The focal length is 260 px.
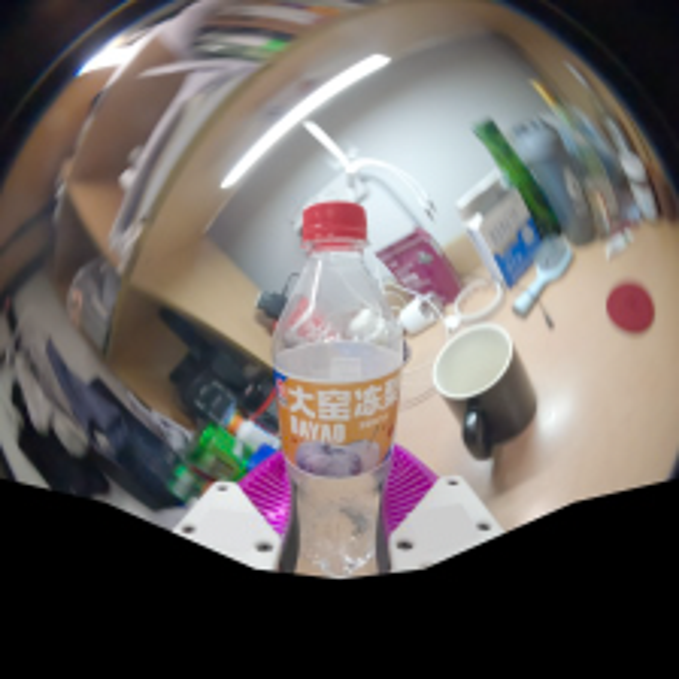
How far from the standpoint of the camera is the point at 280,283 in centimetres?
73.6

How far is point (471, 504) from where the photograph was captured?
70mm

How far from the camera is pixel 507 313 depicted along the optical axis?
35.7cm

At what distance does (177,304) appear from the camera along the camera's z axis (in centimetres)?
41.8

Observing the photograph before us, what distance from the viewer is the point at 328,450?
8.8cm

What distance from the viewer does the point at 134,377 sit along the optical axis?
591 millimetres

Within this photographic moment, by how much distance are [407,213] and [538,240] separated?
1.065 ft

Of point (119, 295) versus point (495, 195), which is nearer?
point (495, 195)

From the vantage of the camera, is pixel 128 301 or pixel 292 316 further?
pixel 128 301

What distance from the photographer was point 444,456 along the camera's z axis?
273mm

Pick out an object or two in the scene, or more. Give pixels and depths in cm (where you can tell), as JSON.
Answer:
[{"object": "red cap", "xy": [331, 222], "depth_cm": 9.0}, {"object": "table", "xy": [577, 365]}, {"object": "clear plastic bottle", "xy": [334, 380]}, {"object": "small red lid", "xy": [632, 307]}, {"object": "dark mug", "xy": [486, 389], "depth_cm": 19.6}, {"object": "orange label", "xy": [337, 410], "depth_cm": 8.5}]

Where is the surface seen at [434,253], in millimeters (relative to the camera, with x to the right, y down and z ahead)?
(164, -149, 428)

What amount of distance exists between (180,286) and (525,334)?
1.938 feet

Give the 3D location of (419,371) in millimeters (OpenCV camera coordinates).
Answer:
(130, 55, 422)

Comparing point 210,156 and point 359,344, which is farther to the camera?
point 210,156

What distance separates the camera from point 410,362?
45.8 cm

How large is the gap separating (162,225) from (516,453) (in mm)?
551

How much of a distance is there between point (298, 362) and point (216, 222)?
74.5cm
